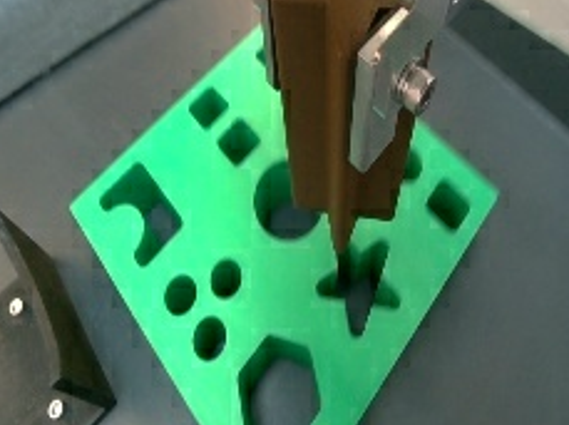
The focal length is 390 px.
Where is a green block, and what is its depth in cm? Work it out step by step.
Location: (252, 279)
Edges: (109, 169), (399, 353)
Size in pixels = √((399 − 109)² + (353 − 169)²) = 343 px
Actual size ≈ 23.8 cm
Depth = focal length × actual size ÷ size in pixels = 390 × 23.8 ÷ 343 = 27.1 cm
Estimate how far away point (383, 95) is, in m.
0.117
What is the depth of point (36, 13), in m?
0.399
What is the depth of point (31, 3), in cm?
39.7
